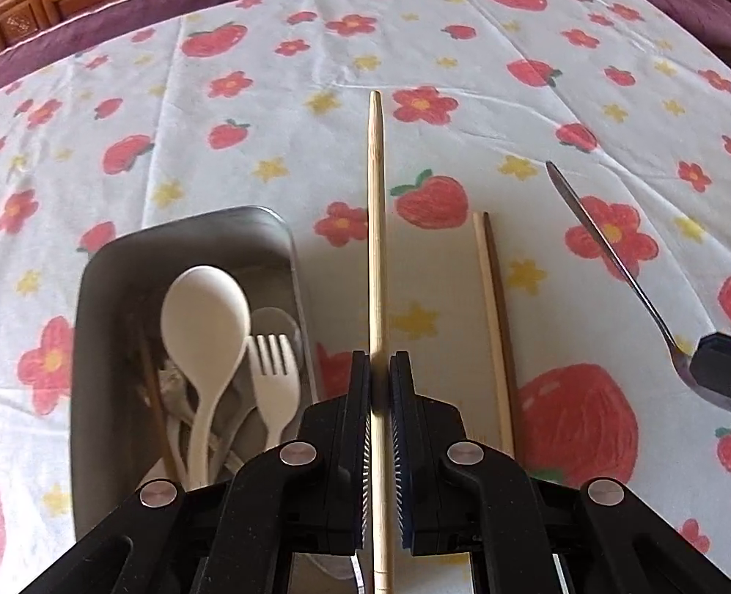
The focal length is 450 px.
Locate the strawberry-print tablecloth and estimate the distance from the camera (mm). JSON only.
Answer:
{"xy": [528, 85], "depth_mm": 356}

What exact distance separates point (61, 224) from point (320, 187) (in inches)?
8.73

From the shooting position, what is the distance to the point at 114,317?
0.237 metres

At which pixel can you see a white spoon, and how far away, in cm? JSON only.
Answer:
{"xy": [204, 334], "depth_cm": 22.8}

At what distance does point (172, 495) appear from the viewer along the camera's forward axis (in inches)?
2.73

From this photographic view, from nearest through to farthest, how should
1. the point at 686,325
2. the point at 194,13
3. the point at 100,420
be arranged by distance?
the point at 100,420, the point at 686,325, the point at 194,13

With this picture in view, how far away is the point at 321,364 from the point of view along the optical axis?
9.50 inches

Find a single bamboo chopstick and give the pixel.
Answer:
(377, 224)

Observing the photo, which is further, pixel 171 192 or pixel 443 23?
pixel 443 23

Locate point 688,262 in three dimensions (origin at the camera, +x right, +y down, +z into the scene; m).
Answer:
(0.224, -0.019, 0.255)

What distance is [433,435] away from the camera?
0.091 m

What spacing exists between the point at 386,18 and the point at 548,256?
0.340m

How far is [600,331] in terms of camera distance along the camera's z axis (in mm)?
238

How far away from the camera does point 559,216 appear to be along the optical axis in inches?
11.07

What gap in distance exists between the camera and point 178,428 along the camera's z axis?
0.699 feet

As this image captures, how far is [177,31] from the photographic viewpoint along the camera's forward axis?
46.3 centimetres

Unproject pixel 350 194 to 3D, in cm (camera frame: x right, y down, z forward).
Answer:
(-1.0, -6.9, 30.0)

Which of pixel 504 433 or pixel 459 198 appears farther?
pixel 459 198

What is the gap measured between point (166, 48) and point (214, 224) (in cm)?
36.4

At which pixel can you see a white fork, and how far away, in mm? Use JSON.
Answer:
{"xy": [275, 378], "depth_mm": 223}

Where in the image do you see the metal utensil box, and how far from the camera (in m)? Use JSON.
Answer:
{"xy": [105, 268], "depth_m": 0.225}
